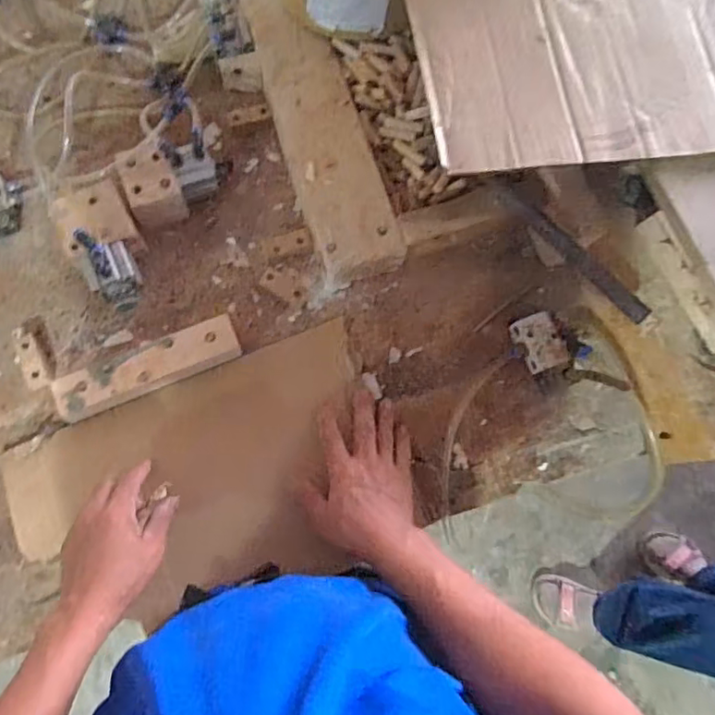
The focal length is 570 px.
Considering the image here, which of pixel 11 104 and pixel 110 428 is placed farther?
pixel 11 104

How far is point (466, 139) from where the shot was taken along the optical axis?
58.7 centimetres

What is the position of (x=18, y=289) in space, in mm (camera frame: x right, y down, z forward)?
(-424, -85, 672)

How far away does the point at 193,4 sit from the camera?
72.4 cm

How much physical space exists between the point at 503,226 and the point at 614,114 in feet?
0.571

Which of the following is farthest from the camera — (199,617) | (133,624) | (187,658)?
(133,624)

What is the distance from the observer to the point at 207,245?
28.36 inches

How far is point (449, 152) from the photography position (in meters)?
0.580

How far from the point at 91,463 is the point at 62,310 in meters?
0.192

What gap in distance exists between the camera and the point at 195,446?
0.663m

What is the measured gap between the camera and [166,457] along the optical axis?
2.160ft

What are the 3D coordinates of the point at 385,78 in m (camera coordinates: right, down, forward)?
(0.036, -0.367, 0.723)

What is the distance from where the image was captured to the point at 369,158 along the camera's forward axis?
695 mm

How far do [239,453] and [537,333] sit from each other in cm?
38.5

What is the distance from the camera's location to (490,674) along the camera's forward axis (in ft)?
1.507

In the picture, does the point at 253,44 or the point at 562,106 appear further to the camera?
the point at 253,44

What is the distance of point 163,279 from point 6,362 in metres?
0.210

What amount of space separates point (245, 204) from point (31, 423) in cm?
37.8

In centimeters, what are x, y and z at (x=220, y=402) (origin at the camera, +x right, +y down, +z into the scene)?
(-16.4, 5.2, 67.1)

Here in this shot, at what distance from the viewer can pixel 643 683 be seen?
1.463 meters

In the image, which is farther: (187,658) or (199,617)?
(199,617)

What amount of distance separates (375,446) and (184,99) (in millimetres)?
476

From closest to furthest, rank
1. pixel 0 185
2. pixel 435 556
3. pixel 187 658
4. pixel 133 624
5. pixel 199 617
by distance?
pixel 187 658
pixel 199 617
pixel 435 556
pixel 133 624
pixel 0 185
